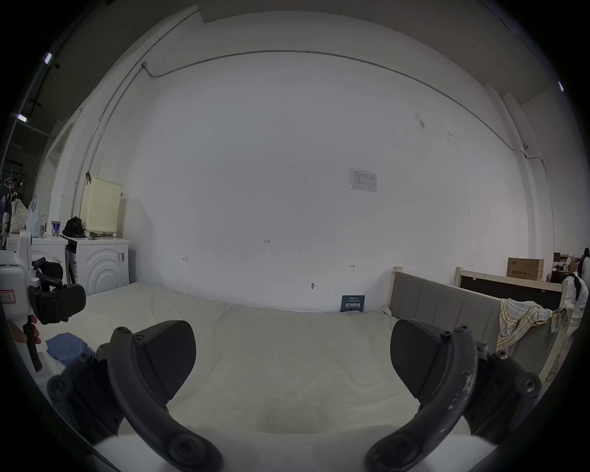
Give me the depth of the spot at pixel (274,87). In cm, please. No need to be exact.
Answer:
Looks like 120 cm.
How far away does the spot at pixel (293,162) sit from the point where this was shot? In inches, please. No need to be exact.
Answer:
It's roughly 47 in from the lens.
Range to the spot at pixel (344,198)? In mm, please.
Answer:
That's 1198 mm.
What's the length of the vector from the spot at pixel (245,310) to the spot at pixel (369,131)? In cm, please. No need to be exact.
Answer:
Roughly 166 cm in a straight line.
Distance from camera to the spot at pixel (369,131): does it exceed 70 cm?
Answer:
yes
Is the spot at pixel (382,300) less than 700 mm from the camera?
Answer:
no
